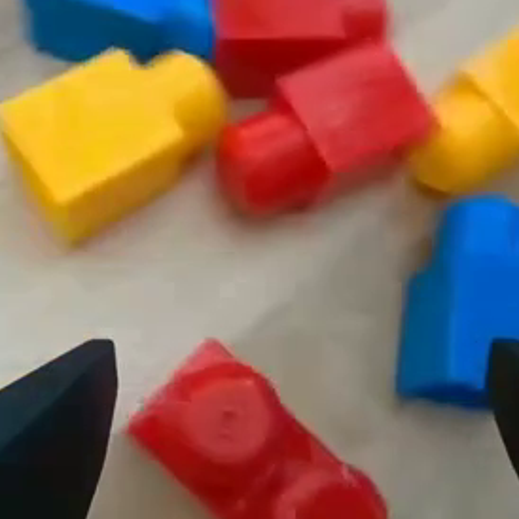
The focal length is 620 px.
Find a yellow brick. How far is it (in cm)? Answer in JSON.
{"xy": [103, 129], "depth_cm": 15.1}
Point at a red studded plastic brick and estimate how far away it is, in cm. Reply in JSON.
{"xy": [292, 12], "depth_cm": 17.2}
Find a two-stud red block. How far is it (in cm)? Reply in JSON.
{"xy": [300, 504], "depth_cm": 13.6}
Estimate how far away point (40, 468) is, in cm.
7.7
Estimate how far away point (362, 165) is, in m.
0.166
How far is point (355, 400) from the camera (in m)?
0.177
